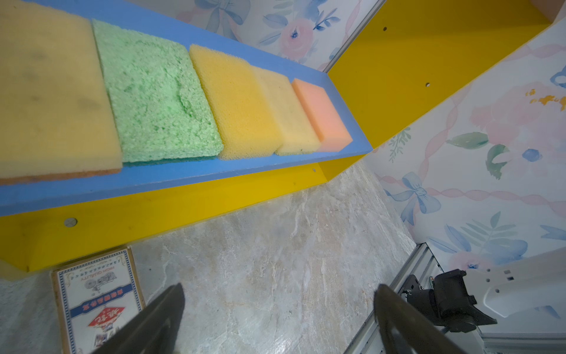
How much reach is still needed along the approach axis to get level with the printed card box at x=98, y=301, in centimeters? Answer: 6.0 cm.
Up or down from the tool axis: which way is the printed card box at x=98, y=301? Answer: Down.
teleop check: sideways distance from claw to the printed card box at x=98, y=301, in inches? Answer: Left by 6.7 in.
